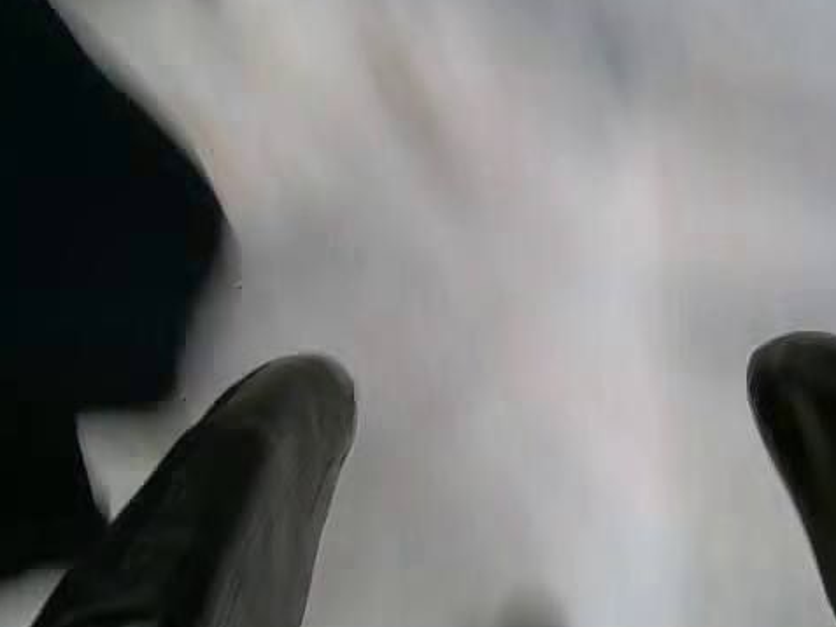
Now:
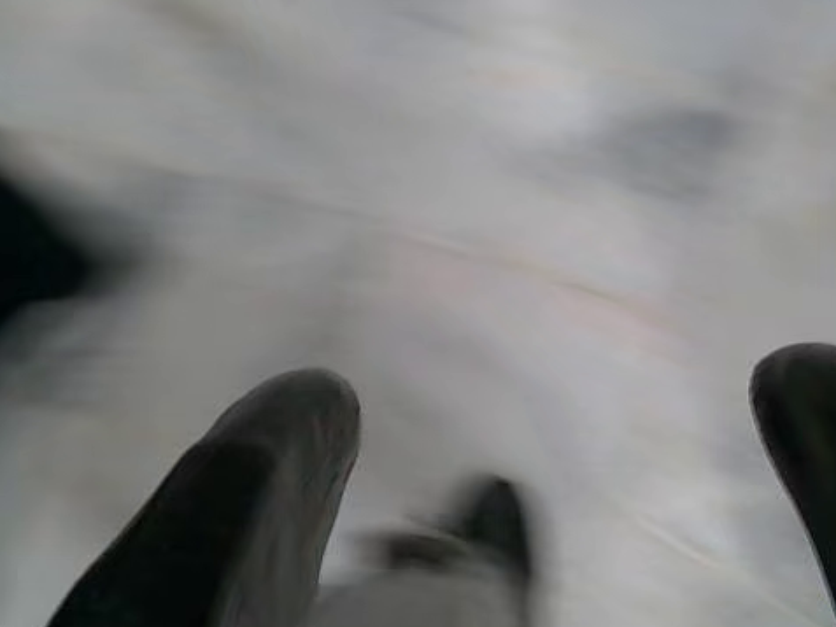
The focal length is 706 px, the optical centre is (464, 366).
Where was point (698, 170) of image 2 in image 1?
hidden
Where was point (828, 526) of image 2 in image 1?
on the gripper
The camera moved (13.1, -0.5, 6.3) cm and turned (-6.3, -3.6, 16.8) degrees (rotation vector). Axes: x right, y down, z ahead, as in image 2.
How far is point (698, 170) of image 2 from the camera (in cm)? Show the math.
In image 1: hidden, so can't triangulate
Depth by eye: about 62.7 cm
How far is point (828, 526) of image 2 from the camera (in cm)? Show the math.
In image 1: it moves with the camera, so can't triangulate
Depth by eye: about 8.6 cm
